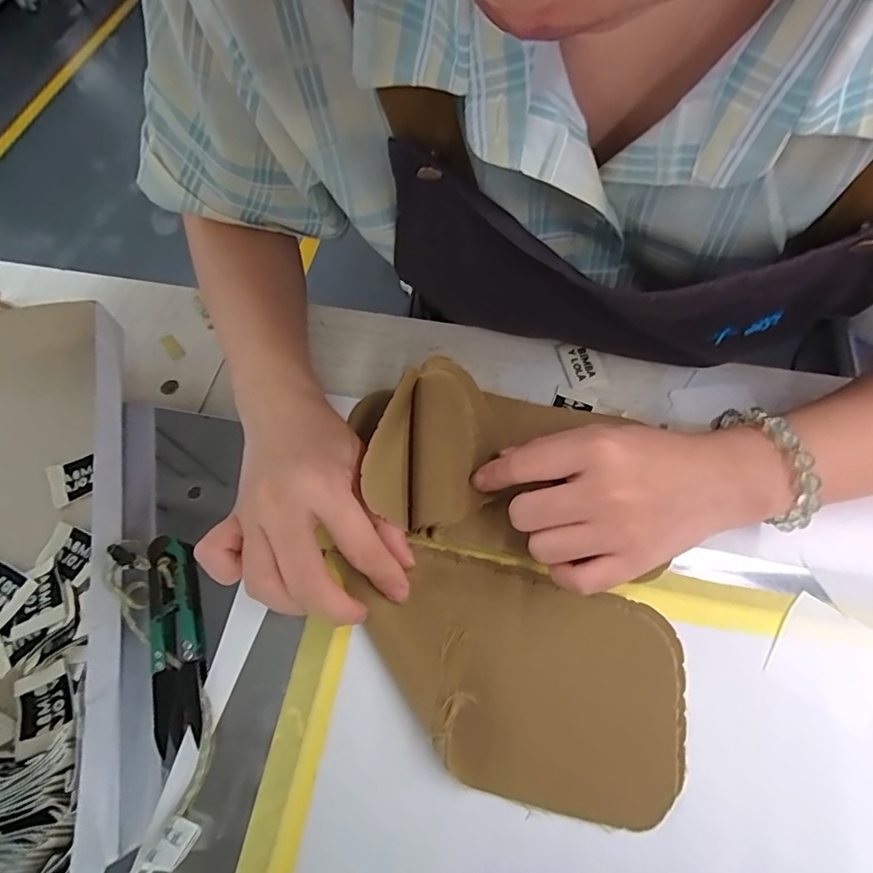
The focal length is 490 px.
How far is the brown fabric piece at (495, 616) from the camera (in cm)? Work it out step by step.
Endpoints: (437, 354), (562, 815)
True size ≈ 24.9 cm
Size in pixels = √((562 − 437)² + (815 − 354)²) = 478 px
Distance from the camera = focal length × true size ÷ size in pixels = 490 × 24.9 ÷ 478 = 25.5 cm
